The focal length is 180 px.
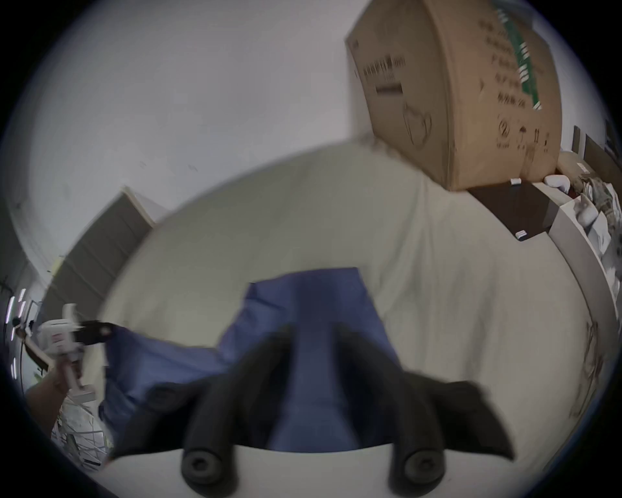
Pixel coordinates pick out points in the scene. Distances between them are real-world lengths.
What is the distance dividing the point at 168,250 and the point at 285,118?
72.7 centimetres

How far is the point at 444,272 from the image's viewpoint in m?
0.193

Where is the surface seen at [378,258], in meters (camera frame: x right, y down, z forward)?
(0.094, 0.013, 0.244)

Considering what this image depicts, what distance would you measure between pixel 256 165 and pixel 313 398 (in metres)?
0.937

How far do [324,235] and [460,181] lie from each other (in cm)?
30.4

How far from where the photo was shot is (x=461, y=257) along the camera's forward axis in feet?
0.643

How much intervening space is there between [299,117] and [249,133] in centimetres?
24.4

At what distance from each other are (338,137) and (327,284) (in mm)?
769

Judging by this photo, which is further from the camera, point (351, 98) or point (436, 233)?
point (351, 98)

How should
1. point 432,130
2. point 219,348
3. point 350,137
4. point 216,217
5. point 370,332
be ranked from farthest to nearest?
1. point 350,137
2. point 216,217
3. point 432,130
4. point 219,348
5. point 370,332

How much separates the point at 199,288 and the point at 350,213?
0.332m

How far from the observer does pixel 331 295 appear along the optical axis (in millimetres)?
221

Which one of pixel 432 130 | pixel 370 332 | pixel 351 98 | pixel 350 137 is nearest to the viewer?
pixel 370 332

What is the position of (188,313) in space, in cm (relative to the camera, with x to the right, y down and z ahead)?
(-23.2, 12.2, 28.5)

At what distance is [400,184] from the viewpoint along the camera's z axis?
353 mm

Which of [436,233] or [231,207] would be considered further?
[231,207]

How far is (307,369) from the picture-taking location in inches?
6.18

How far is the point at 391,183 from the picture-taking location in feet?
1.196

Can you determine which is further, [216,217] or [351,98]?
[351,98]

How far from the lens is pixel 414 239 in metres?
0.246

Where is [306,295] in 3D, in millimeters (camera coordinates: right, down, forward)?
(-5, 59, 229)

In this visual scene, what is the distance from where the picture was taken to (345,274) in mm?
243

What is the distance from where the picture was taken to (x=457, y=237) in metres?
0.218
